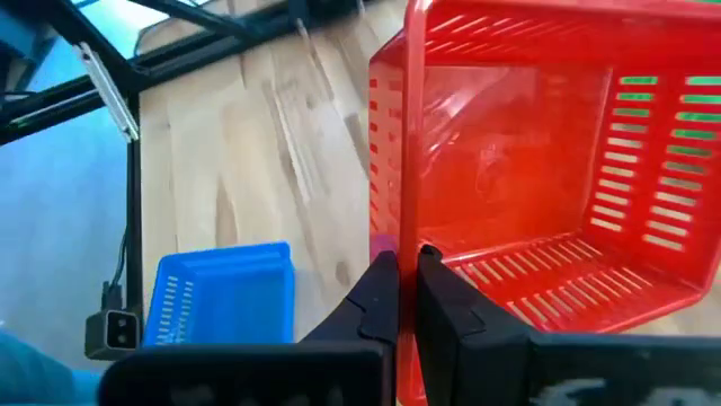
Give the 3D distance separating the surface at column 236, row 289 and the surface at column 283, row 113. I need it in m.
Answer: 0.27 m.
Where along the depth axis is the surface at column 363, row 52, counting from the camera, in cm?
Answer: 58 cm.
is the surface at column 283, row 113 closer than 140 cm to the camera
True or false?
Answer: True.
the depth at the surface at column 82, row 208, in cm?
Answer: 59 cm.
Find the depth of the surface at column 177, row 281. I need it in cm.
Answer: 42 cm.
